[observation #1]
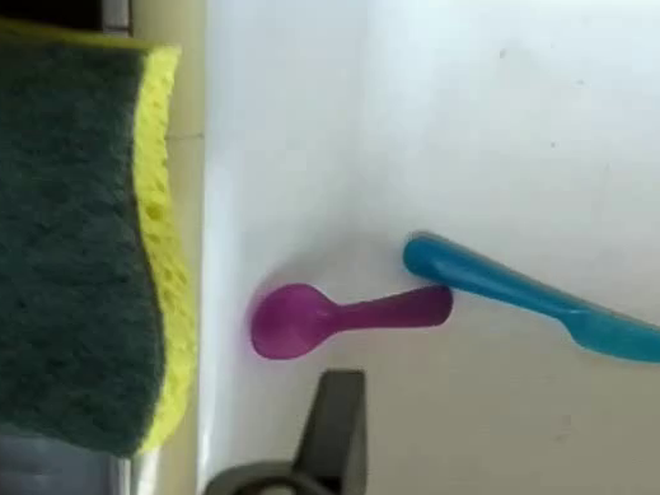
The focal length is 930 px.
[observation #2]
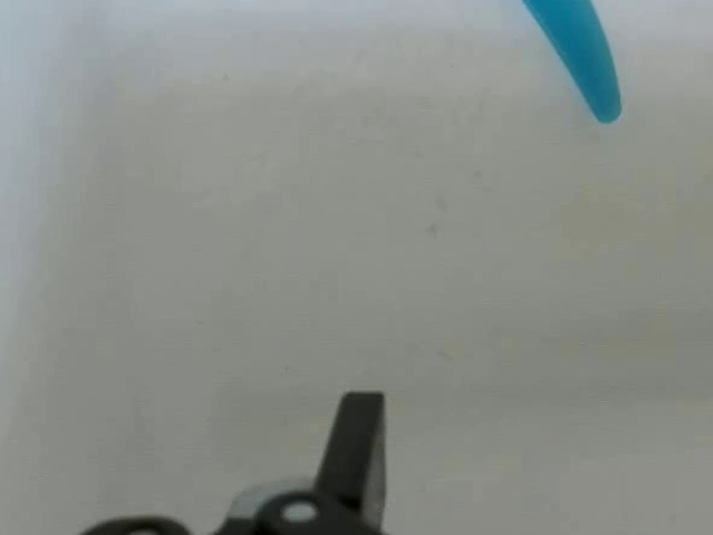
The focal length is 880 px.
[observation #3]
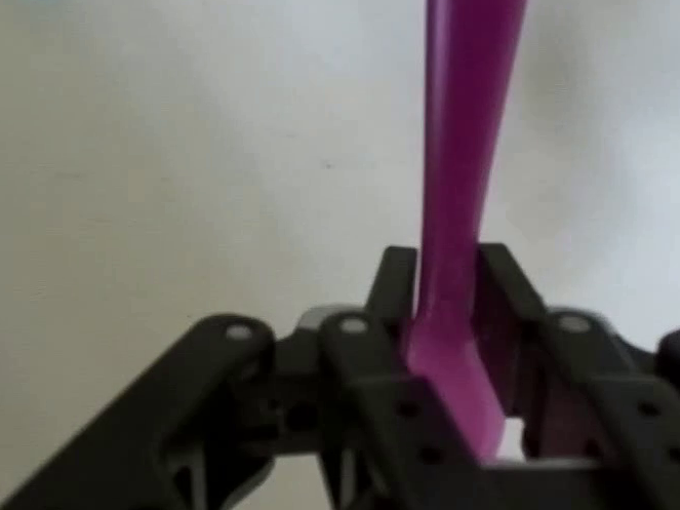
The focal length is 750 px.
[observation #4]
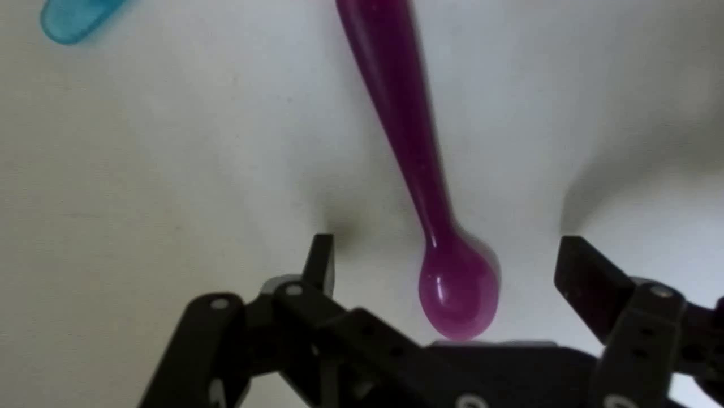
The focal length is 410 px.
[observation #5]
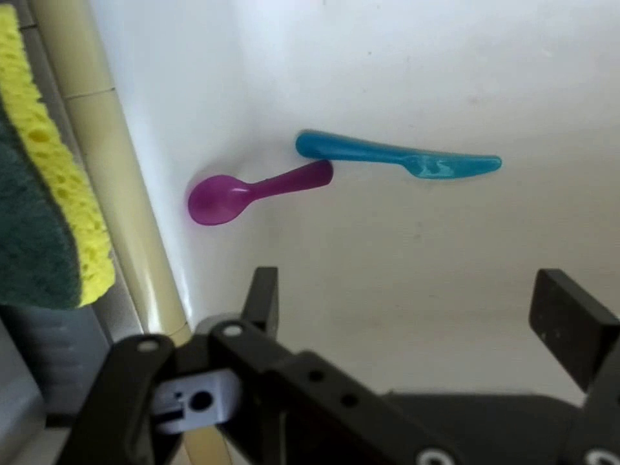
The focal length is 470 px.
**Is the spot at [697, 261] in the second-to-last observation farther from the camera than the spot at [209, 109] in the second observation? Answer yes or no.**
no

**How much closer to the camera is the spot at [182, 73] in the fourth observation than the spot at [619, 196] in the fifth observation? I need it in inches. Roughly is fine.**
10 in

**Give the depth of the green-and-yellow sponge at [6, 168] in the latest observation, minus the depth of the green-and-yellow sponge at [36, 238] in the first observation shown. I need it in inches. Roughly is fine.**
-3 in

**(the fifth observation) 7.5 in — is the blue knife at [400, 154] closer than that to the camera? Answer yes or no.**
no

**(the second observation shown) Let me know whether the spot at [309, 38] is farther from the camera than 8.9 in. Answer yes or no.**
yes

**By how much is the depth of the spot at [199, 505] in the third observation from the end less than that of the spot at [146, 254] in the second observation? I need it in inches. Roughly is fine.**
11 in

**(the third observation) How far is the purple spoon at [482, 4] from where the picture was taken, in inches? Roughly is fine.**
5 in

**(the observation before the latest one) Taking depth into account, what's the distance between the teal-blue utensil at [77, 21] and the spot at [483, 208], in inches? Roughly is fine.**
6 in

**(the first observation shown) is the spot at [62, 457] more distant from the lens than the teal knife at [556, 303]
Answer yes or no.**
no

